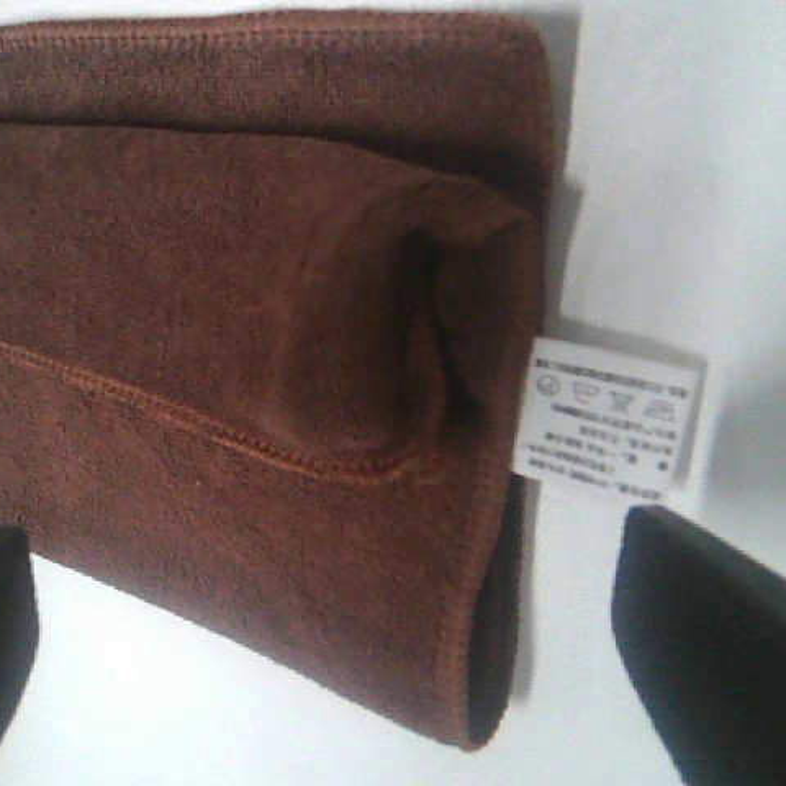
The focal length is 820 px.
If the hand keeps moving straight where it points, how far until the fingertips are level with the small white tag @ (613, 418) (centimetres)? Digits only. 3.2
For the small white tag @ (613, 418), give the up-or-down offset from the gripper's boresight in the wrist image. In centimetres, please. up by 1.0
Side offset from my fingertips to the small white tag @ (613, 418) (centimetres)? right by 5.4
